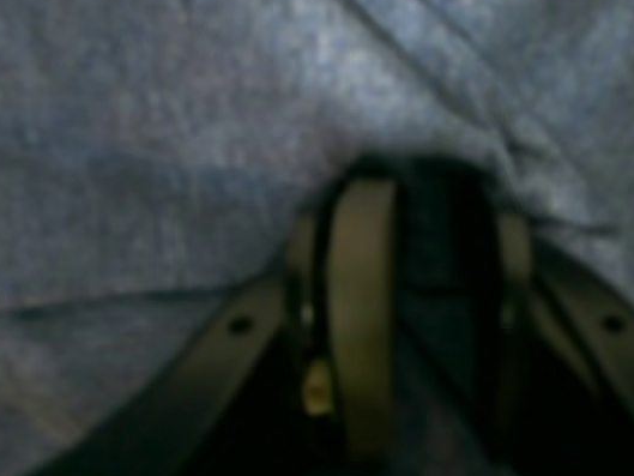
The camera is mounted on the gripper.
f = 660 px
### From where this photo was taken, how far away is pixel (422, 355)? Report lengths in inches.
around 4.2 in

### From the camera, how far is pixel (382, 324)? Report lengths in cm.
around 9.0 cm

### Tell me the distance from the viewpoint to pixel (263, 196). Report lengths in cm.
around 11.4 cm

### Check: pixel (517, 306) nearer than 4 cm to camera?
no

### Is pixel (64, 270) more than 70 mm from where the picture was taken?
yes

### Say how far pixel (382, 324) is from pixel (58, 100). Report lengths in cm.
around 7.0 cm

